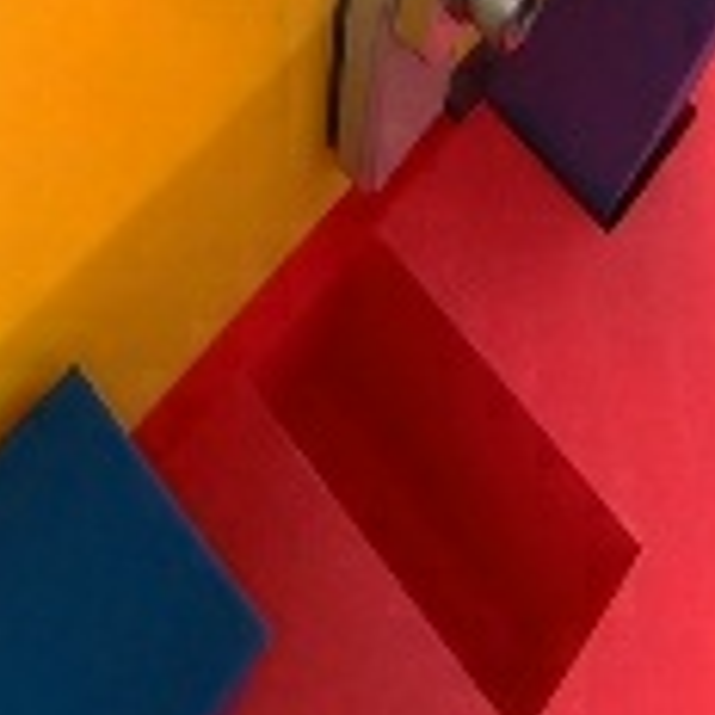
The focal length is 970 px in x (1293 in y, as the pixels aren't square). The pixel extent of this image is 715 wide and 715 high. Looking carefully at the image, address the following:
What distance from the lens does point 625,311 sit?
186 millimetres

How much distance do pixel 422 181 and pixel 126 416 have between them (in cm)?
7.9

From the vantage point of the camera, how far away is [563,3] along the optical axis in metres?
0.169

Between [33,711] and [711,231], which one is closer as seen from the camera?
[33,711]

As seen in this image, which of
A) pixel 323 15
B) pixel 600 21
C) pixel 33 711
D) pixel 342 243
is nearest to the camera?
pixel 33 711

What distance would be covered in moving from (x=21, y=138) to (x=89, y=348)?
2.0cm

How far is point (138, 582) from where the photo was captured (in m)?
0.099

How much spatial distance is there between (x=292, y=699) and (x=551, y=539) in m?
0.062

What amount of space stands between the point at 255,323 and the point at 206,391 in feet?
0.047

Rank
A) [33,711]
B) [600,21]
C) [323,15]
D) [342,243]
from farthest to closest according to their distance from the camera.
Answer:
1. [342,243]
2. [600,21]
3. [323,15]
4. [33,711]

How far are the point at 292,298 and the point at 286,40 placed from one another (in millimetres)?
72

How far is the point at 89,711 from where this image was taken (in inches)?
3.71

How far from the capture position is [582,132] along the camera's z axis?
18.1 centimetres

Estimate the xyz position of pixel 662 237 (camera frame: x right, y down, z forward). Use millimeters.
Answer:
(58, -18, 193)

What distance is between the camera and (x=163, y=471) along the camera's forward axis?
6.15 inches

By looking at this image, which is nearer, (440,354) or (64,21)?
(64,21)

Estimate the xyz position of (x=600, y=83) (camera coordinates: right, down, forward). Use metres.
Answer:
(0.042, -0.036, 0.173)

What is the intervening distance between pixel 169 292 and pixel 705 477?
10.4 centimetres

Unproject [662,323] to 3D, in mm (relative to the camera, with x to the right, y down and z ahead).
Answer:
(55, -5, 186)

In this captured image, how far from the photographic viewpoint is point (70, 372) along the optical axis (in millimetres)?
105

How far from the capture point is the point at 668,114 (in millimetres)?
171

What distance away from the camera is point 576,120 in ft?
0.593
